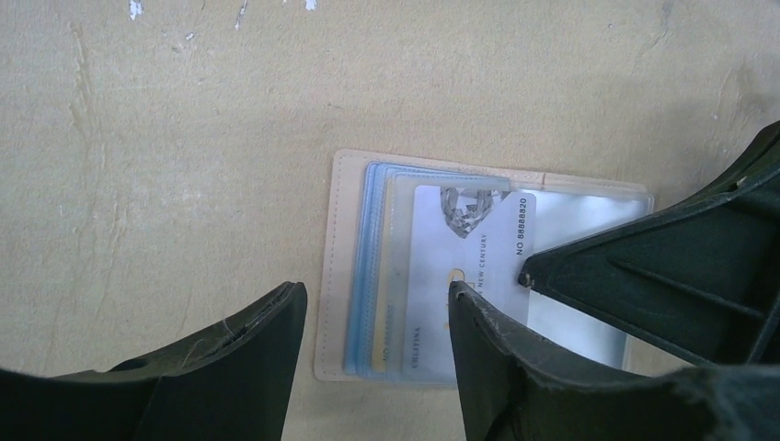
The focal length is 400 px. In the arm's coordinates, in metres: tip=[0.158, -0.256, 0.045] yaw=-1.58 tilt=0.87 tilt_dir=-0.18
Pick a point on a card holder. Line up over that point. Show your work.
Card holder: pixel (336, 276)
Going straight down, the gripper lands at: (364, 280)
Gap right in the picture ≈ -0.013 m
Gap up in the picture ≈ 0.003 m
Picture right, in the arm's axes = (cos(yaw), sin(yaw)) = (cos(-1.58), sin(-1.58)) = (-0.009, -1.000)
Picture up, in the arm's axes = (-sin(yaw), cos(yaw)) = (1.000, -0.009)
Move = gap right × picture right + gap up × picture up = -0.013 × (-0.009, -1.000) + 0.003 × (1.000, -0.009) = (0.003, 0.013) m
Goal = tip + move = (0.158, -0.256) + (0.003, 0.013) = (0.161, -0.243) m
Distance to move = √(0.003² + 0.013²) = 0.013 m
Lined up already (within 0.02 m)? 0.013 < 0.02, so yes
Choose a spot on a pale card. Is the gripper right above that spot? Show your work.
Pale card: pixel (469, 248)
Going straight down, the gripper lands at: (364, 280)
Gap right in the picture ≈ 0.050 m
Gap up in the picture ≈ 0.015 m
Picture right, in the arm's axes = (cos(yaw), sin(yaw)) = (cos(-1.58), sin(-1.58)) = (-0.009, -1.000)
Picture up, in the arm's axes = (-sin(yaw), cos(yaw)) = (1.000, -0.009)
Move = gap right × picture right + gap up × picture up = 0.050 × (-0.009, -1.000) + 0.015 × (1.000, -0.009) = (0.015, -0.050) m
Goal = tip + move = (0.158, -0.256) + (0.015, -0.050) = (0.173, -0.306) m
Distance to move = √(0.015² + (-0.050)²) = 0.052 m
Lined up (within 0.02 m)? 0.052 ≥ 0.02, so no
